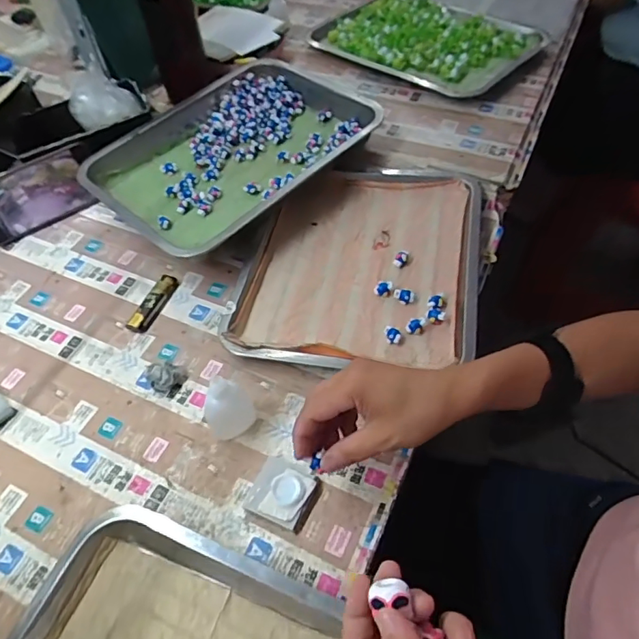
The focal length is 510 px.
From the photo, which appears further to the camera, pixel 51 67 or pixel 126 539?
pixel 51 67

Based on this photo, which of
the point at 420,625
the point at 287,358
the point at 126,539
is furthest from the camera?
the point at 287,358

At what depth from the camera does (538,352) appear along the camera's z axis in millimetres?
407

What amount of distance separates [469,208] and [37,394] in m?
0.522

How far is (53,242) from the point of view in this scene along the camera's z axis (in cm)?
66.1

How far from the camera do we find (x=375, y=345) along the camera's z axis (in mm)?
528

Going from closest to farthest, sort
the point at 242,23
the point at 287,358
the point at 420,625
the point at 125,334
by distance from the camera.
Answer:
the point at 420,625 → the point at 287,358 → the point at 125,334 → the point at 242,23

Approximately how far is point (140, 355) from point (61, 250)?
21.2cm

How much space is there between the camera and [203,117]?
72.3 centimetres

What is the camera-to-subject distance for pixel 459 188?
627 mm

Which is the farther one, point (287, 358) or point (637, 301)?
point (637, 301)

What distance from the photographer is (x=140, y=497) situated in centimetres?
45.3

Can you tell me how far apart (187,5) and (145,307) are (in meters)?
0.410

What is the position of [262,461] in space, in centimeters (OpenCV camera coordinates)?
(-5.2, 13.0, 46.7)

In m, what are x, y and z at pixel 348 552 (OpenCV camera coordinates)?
(0.023, 0.188, 0.413)

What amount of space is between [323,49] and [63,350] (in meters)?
0.575

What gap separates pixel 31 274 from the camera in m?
0.628

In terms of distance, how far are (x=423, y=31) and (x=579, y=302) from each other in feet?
3.110

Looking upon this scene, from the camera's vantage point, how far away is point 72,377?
53.6 centimetres

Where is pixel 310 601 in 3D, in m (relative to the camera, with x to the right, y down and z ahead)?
(-0.007, 0.207, 0.376)

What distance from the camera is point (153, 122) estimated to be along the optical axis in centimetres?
69.0

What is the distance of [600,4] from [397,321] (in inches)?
29.59

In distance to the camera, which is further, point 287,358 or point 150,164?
point 150,164
